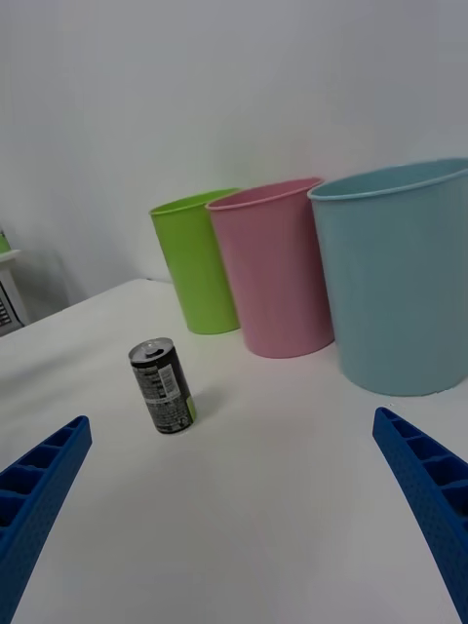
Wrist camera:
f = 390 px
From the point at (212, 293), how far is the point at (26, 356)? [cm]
43.7

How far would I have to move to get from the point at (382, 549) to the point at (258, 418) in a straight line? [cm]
18.9

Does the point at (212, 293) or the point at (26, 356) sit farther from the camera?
point at (26, 356)

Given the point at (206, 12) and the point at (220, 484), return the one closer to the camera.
point at (220, 484)

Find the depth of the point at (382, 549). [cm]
27.3

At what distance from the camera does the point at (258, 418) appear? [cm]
43.9

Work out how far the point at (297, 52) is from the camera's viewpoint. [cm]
49.7

